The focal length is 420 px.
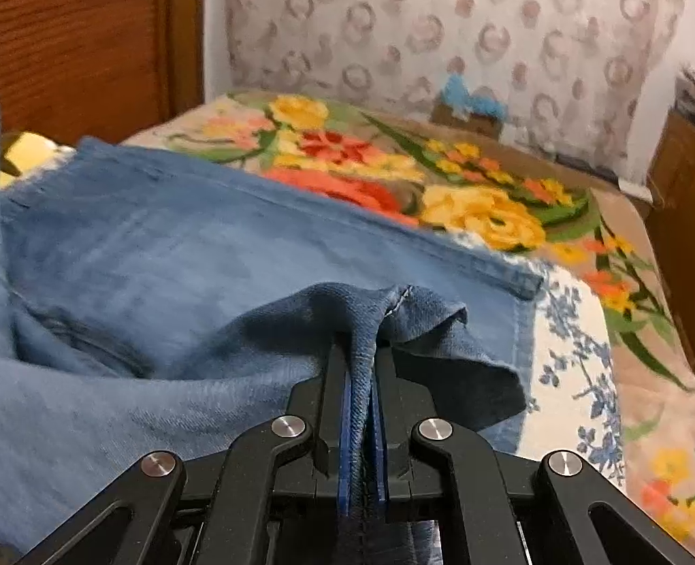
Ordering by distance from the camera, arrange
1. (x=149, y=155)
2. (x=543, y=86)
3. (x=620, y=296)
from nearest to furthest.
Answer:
(x=149, y=155)
(x=620, y=296)
(x=543, y=86)

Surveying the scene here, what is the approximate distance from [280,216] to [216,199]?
68mm

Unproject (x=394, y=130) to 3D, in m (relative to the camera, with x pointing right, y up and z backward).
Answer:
(0.148, 0.477, -1.257)

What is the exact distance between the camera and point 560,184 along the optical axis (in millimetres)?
1129

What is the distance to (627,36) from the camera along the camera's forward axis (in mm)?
1302

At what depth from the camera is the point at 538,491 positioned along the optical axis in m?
0.066

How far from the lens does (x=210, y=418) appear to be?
5.49 inches

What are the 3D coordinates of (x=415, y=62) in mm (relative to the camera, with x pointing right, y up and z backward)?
(322, 1033, -1769)

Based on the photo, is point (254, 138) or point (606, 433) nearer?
point (606, 433)

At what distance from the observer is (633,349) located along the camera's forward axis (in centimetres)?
63.6

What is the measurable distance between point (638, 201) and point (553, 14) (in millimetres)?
971

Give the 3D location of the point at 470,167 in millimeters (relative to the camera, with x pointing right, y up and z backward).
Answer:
(355, 327, -1139)

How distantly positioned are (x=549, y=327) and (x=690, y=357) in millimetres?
1365

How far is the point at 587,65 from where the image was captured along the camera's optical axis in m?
1.474

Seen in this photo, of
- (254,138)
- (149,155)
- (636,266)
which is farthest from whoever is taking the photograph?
(254,138)

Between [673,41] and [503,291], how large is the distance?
1977mm

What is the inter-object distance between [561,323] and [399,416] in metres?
0.284

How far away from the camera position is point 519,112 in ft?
5.718

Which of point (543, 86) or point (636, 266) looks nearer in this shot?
point (636, 266)

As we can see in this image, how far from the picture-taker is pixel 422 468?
7.4cm

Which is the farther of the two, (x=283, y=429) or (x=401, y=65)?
(x=401, y=65)

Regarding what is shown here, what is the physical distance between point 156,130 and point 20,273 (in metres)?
0.930

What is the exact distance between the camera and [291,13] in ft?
5.793
